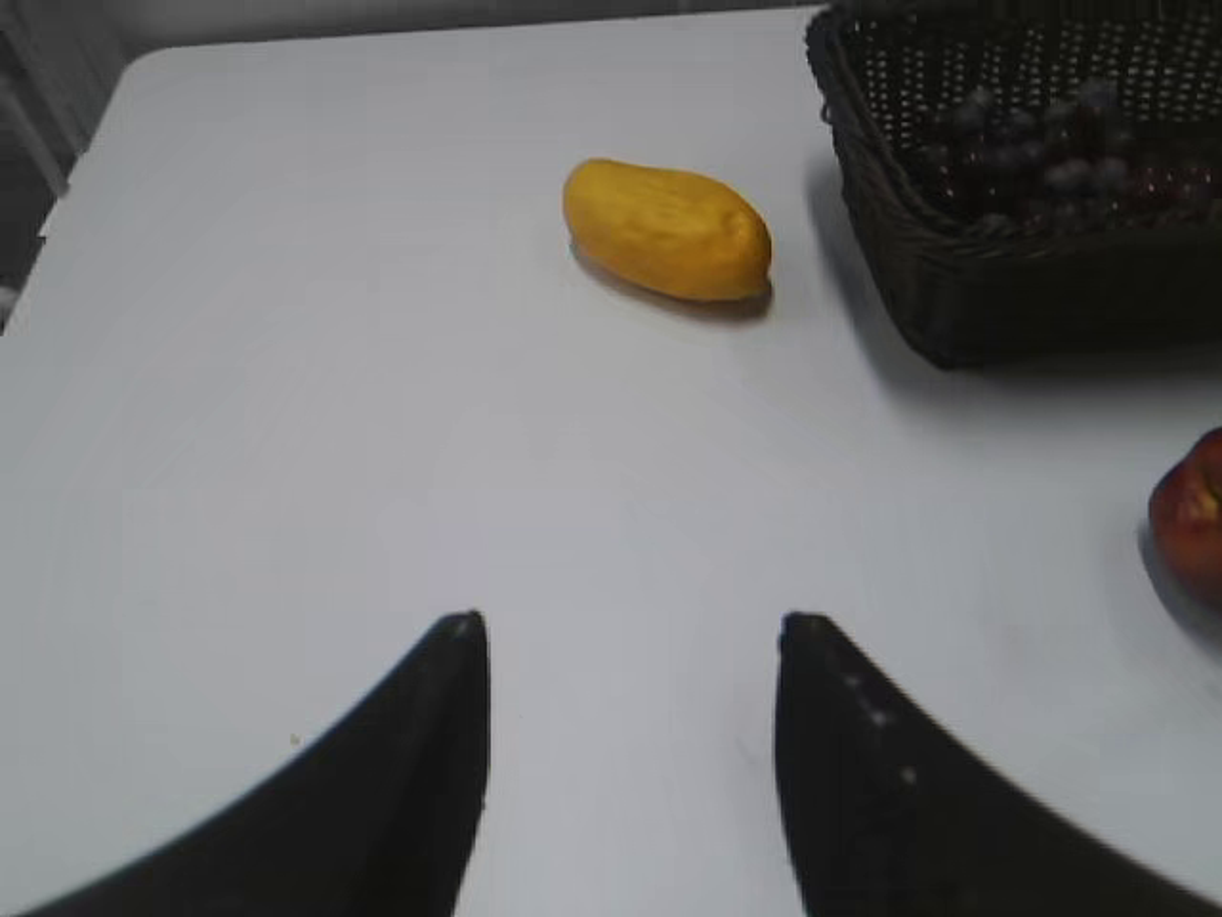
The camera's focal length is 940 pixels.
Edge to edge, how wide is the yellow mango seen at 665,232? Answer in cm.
Approximately 6.6 centimetres
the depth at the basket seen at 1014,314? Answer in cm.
Approximately 41.3 centimetres
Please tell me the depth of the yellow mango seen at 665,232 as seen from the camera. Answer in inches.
Approximately 18.1 inches
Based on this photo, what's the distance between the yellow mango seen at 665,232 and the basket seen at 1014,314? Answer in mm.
Approximately 164 millimetres
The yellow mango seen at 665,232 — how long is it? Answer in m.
Approximately 0.109 metres
